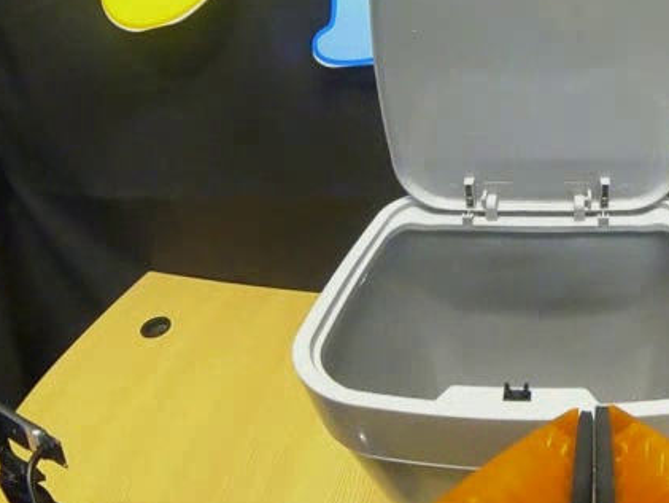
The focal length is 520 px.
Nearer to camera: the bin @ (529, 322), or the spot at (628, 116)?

the spot at (628, 116)

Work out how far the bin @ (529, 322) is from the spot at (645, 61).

Close to 230 mm.

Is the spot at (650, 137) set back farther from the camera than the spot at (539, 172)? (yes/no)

no

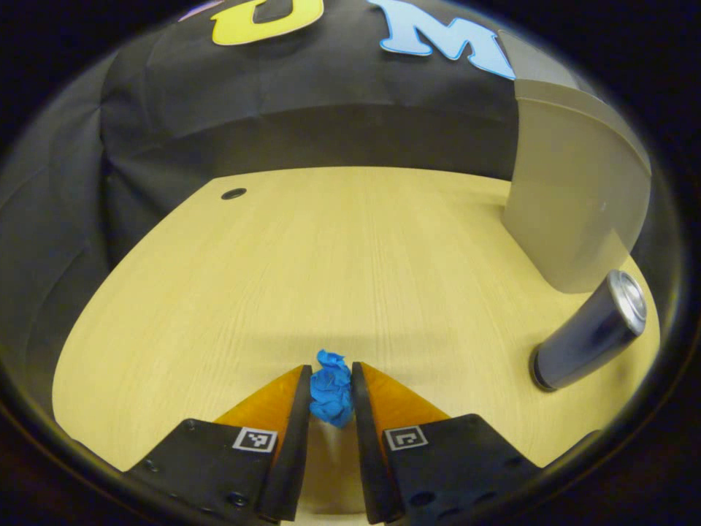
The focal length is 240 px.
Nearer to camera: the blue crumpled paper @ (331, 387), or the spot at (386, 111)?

the blue crumpled paper @ (331, 387)

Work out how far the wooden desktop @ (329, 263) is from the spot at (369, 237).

Close to 73 mm.

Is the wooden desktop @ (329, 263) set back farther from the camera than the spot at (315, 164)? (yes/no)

no

